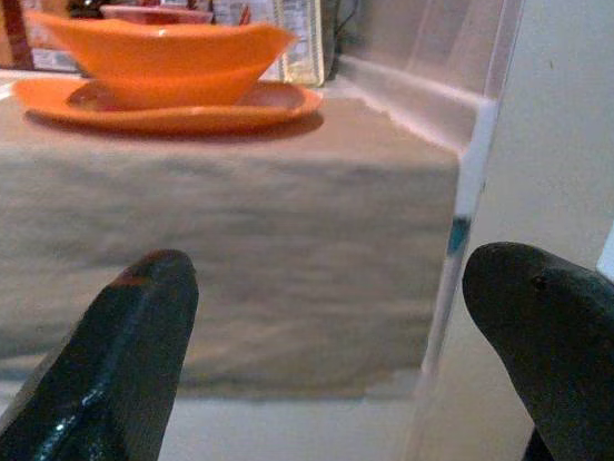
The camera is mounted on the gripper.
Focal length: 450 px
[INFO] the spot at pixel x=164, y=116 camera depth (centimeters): 25.2
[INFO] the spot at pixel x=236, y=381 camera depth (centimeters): 33.7
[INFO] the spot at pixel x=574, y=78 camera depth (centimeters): 24.8
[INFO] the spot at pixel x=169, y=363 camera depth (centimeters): 8.2
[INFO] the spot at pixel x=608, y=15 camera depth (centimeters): 23.6
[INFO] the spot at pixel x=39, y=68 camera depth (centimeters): 62.4
